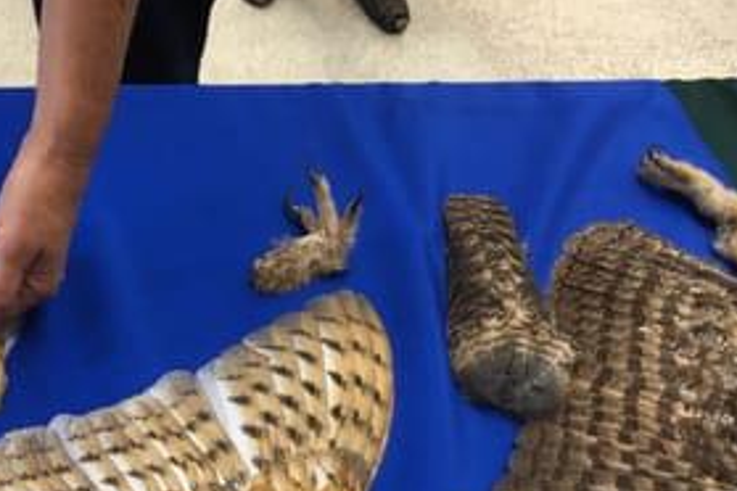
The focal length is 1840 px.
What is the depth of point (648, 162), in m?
1.523
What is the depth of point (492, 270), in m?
1.389
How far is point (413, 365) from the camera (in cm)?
136.1
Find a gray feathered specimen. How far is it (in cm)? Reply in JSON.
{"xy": [500, 315], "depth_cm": 136.1}
